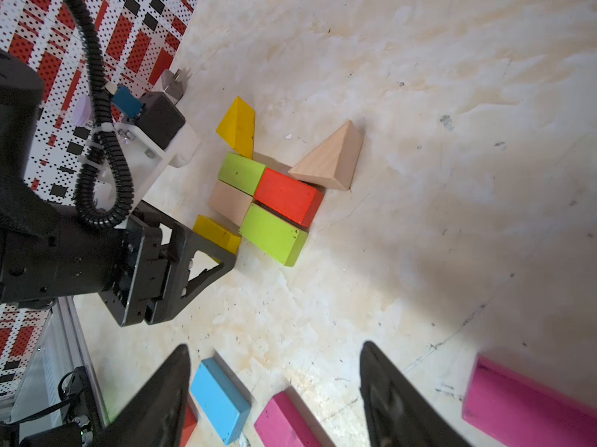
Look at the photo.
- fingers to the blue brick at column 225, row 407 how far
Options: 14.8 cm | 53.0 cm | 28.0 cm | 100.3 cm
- 14.8 cm
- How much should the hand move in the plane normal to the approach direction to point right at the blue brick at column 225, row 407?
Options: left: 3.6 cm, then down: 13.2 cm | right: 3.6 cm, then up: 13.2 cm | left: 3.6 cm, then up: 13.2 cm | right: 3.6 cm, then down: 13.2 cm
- left: 3.6 cm, then down: 13.2 cm
